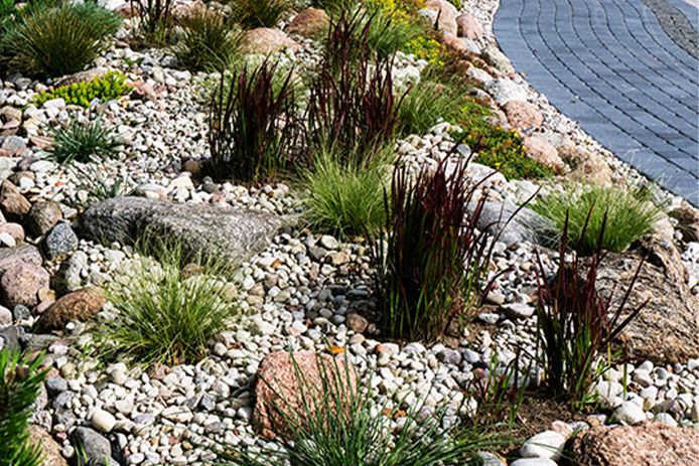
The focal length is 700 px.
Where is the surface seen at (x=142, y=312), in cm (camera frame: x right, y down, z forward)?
(-89, 34, 302)

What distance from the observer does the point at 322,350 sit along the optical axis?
3146 millimetres

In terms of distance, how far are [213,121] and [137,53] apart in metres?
1.48

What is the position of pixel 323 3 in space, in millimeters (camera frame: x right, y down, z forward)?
(-271, -2427, 7441)

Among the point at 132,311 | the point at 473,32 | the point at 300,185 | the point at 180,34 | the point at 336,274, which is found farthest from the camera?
the point at 473,32

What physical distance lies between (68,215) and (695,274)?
3773mm

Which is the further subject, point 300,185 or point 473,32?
point 473,32

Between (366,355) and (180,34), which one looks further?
(180,34)

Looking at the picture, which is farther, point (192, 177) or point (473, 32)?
point (473, 32)

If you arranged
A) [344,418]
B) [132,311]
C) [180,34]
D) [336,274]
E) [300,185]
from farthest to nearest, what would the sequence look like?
[180,34]
[300,185]
[336,274]
[132,311]
[344,418]

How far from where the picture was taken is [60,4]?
648cm

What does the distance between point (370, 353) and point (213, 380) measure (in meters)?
0.70

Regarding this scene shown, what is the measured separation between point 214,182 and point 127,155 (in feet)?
2.22

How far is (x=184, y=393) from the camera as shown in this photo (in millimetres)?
2850

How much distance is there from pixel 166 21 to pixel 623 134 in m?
4.33

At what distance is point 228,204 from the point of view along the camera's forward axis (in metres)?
4.23

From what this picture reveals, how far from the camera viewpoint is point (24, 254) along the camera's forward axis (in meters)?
3.70

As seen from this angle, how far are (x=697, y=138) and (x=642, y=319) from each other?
3842mm

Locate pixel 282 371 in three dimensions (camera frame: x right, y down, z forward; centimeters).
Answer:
(-26, 55, 277)

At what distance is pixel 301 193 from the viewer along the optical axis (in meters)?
4.21

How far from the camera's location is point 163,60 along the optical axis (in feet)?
19.6

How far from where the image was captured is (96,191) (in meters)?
4.14

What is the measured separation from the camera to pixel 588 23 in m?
9.80
